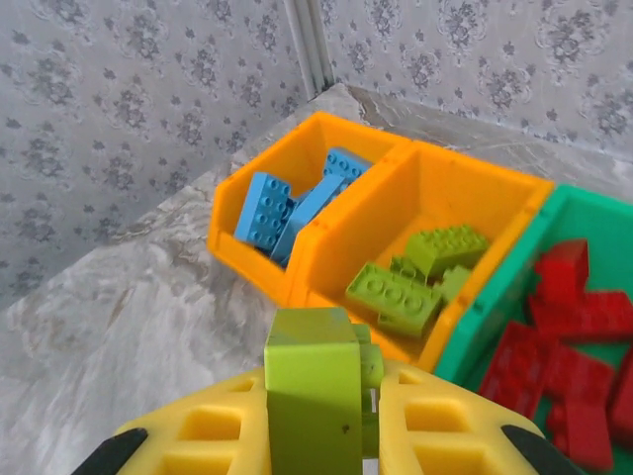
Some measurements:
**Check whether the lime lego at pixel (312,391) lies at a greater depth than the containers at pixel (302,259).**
No

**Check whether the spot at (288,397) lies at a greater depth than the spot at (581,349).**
No

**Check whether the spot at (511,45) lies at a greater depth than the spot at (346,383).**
Yes

